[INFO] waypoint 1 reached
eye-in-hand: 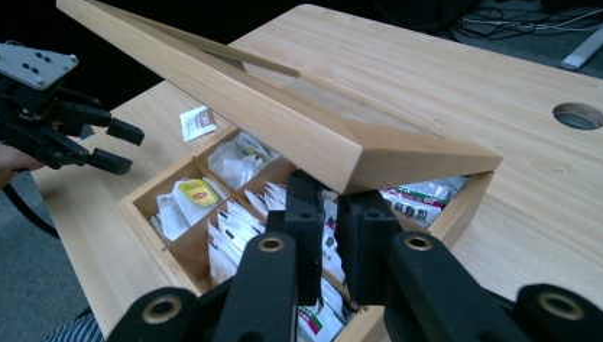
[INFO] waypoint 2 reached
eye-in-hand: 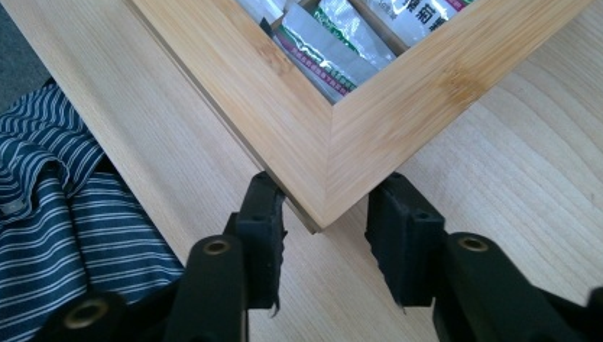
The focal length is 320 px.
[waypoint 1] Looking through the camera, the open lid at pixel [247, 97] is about 96 mm away.
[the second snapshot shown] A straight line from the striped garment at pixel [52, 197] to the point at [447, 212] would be 258 mm long.
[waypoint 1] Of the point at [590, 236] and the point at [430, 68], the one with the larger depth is the point at [430, 68].
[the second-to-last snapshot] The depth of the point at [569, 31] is 1574 mm.
